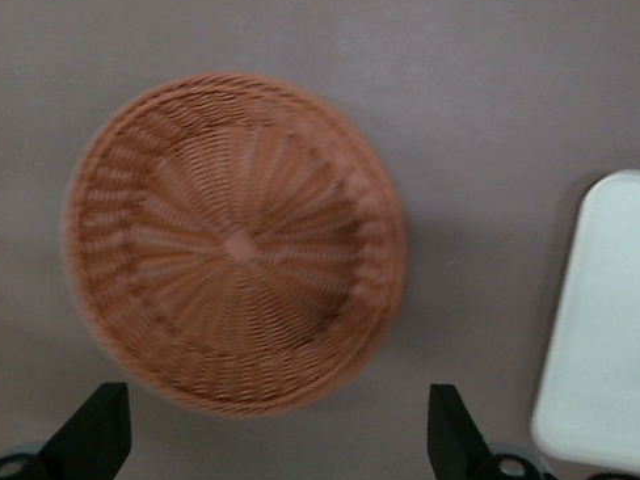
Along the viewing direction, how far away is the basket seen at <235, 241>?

46.7 cm

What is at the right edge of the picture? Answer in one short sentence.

It is a flat, whitish object with rounded corners.

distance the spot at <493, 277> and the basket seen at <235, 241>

23.6 cm

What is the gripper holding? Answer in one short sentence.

The gripper isn't holding anything.

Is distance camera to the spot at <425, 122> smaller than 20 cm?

no

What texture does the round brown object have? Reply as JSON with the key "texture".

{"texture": "woven"}

